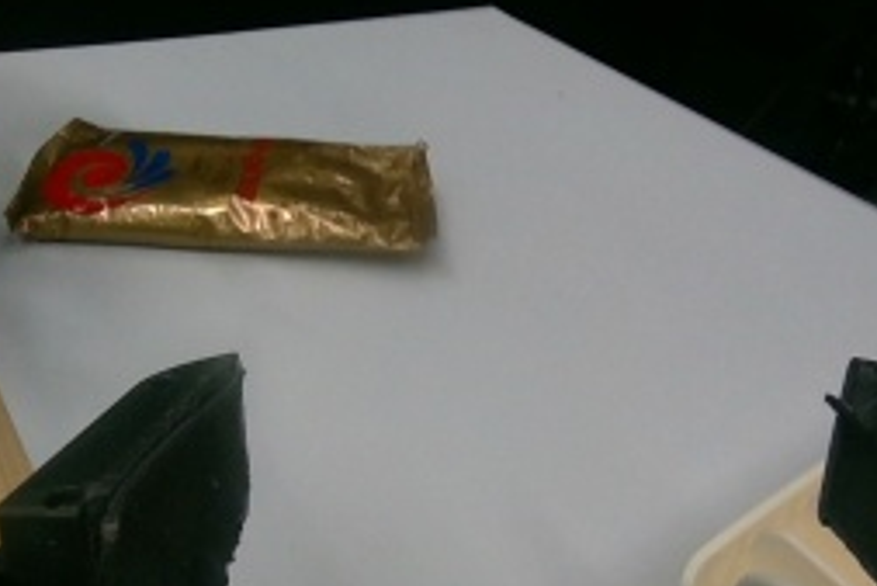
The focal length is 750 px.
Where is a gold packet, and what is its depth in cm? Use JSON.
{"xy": [123, 185], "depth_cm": 35.8}
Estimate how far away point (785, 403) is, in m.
0.329
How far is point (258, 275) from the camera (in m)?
0.352
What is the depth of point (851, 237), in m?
0.456
